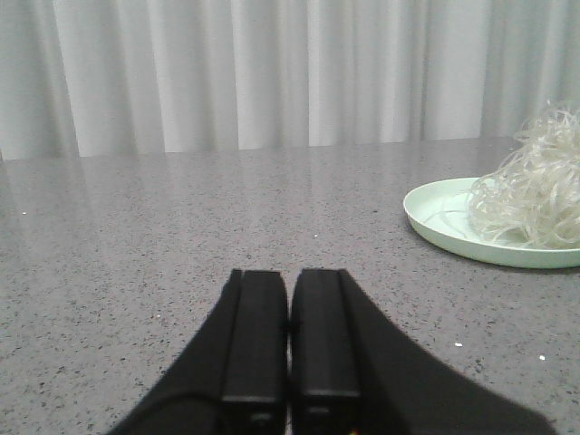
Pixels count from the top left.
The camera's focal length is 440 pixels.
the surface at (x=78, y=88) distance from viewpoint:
29.9 in
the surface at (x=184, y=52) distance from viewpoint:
29.7 in
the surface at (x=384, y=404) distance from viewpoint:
2.5 in
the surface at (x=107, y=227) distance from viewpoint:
18.6 in
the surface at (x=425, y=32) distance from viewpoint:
29.9 in
